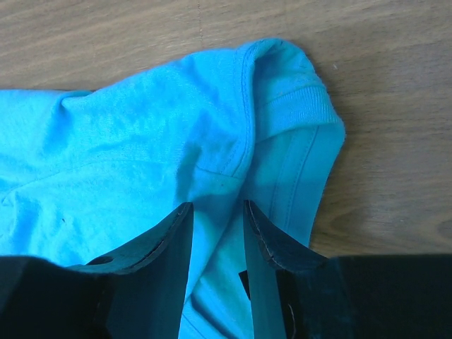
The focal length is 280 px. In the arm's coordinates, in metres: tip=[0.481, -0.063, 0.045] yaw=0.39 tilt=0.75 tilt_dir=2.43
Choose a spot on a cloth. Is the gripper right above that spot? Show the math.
Cloth: pixel (215, 128)
Spot straight below the gripper: (221, 205)
Gap right in the image ≈ -0.001 m
Gap up in the image ≈ 0.042 m
Image right, in the arm's axes = (cos(yaw), sin(yaw)) = (cos(0.39), sin(0.39)) = (0.925, 0.380)
Image up, in the arm's axes = (-sin(yaw), cos(yaw)) = (-0.380, 0.925)
Move = gap right × image right + gap up × image up = -0.001 × (0.925, 0.380) + 0.042 × (-0.380, 0.925) = (-0.017, 0.038) m
Target = tip + move = (0.481, -0.063) + (-0.017, 0.038) = (0.464, -0.025) m
Distance to move = √((-0.017)² + 0.038²) = 0.042 m
Lined up (within 0.02 m)? 0.042 ≥ 0.02, so no
